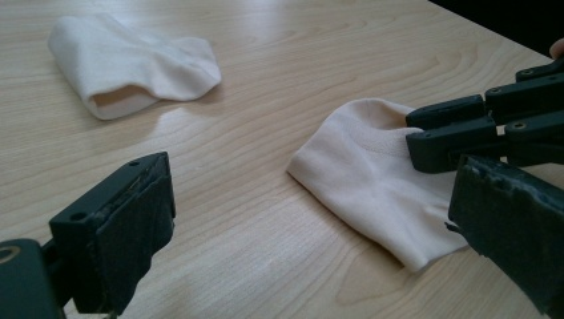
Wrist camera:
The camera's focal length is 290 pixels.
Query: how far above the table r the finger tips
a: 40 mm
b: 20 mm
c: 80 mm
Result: a
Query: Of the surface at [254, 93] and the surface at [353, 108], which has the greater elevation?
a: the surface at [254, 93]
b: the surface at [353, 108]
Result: b
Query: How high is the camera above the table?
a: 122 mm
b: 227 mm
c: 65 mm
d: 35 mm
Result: a
